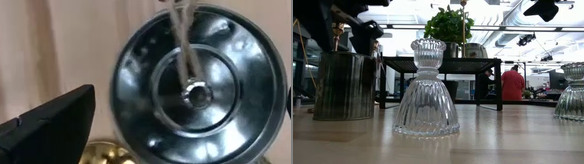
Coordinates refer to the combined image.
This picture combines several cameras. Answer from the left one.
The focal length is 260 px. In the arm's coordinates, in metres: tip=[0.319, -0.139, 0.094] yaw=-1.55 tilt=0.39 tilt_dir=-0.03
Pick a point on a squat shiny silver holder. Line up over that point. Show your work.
Squat shiny silver holder: pixel (199, 91)
Where the gripper would land: (193, 103)
Gap right in the picture ~ 0.003 m
Gap up in the picture ~ 0.005 m
Picture right, in the arm's axes = (cos(yaw), sin(yaw)) = (cos(-1.55), sin(-1.55)) = (0.021, -1.000)
Picture up, in the arm's axes = (-sin(yaw), cos(yaw)) = (1.000, 0.021)
Move = gap right * picture right + gap up * picture up = 0.003 * (0.021, -1.000) + 0.005 * (1.000, 0.021) = (0.005, -0.003) m
Target = tip + move = (0.319, -0.139) + (0.005, -0.003) = (0.324, -0.142) m
Distance to move = sqrt(0.005**2 + (-0.003)**2) = 0.006 m
Lined up to begin with (within 0.02 m)? 0.006 < 0.02, so yes
